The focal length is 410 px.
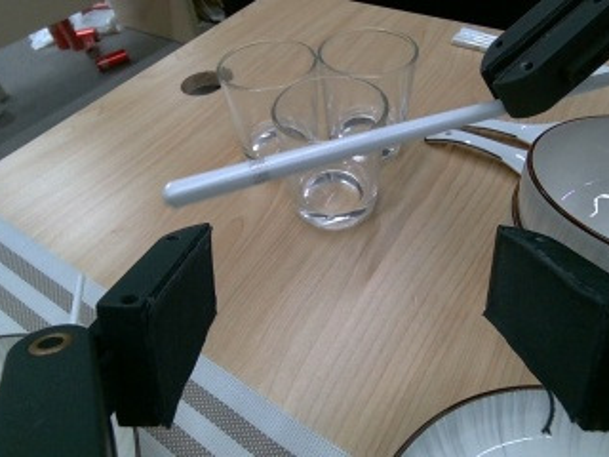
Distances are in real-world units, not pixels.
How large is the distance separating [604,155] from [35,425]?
0.275 metres

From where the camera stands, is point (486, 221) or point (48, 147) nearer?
point (486, 221)

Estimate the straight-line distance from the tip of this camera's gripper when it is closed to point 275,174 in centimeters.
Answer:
4.2

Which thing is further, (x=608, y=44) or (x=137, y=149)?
(x=137, y=149)

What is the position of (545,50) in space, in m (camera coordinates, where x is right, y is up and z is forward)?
(0.080, 0.059, 0.133)

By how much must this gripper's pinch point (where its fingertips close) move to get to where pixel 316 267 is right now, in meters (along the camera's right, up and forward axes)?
(-0.005, -0.020, 0.170)

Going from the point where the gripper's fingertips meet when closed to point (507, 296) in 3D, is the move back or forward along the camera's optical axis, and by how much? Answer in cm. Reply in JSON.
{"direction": "back", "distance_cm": 2.0}

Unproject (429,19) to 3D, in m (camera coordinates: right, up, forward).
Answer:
(0.155, 0.258, 0.504)

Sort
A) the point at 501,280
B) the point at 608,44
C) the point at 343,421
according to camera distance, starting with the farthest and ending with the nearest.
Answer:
the point at 343,421
the point at 608,44
the point at 501,280

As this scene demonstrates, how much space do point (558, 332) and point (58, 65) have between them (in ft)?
7.726

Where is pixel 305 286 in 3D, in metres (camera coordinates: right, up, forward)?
(0.001, -0.038, 0.273)

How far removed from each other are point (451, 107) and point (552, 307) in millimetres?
346

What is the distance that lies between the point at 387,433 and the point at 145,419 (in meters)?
0.173

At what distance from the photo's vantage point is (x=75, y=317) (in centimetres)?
27.0

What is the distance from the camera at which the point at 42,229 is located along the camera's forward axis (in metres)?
0.328

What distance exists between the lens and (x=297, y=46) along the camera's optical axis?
0.315 metres

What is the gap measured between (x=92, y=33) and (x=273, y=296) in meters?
2.266

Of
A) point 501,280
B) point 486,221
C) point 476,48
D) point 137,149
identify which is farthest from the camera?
point 476,48

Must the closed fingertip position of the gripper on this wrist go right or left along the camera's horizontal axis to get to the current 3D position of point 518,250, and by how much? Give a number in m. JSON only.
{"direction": "right", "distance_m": 0.033}

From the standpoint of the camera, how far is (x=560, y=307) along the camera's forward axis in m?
0.075

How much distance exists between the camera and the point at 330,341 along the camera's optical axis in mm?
247

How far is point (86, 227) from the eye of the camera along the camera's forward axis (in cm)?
32.5

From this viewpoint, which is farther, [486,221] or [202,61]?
[202,61]

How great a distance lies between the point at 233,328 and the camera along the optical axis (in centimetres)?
25.8

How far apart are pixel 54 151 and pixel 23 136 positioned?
1488 mm

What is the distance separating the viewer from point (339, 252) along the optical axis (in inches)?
11.36

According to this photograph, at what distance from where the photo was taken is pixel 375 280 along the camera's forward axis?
0.271m
